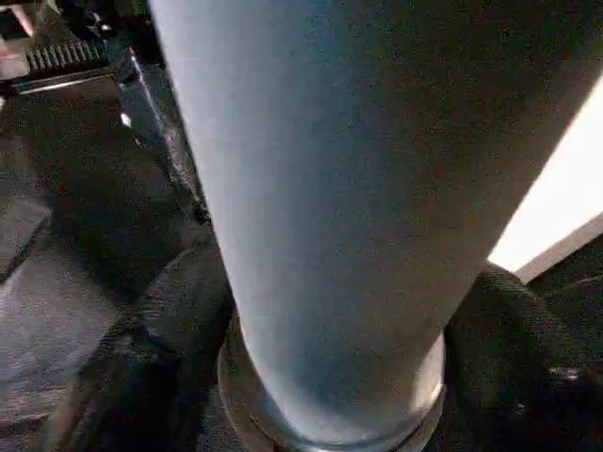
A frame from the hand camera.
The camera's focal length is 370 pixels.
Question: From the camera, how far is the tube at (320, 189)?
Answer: Approximately 4.5 cm.

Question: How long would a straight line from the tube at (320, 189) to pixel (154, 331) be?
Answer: Approximately 4.4 cm.

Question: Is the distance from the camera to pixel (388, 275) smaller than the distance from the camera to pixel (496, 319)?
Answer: Yes.

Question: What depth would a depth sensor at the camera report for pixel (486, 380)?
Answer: Approximately 7.0 cm.

